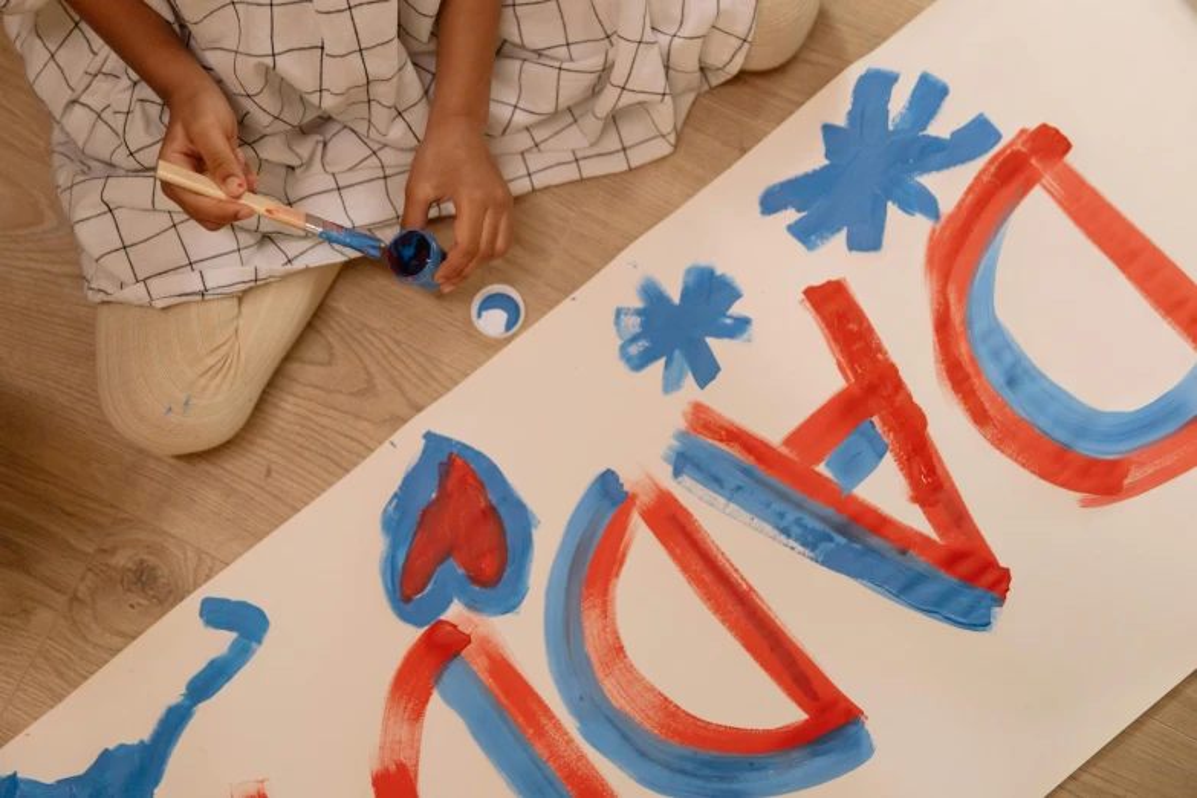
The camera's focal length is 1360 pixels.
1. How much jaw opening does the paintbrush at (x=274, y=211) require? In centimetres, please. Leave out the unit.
1.1
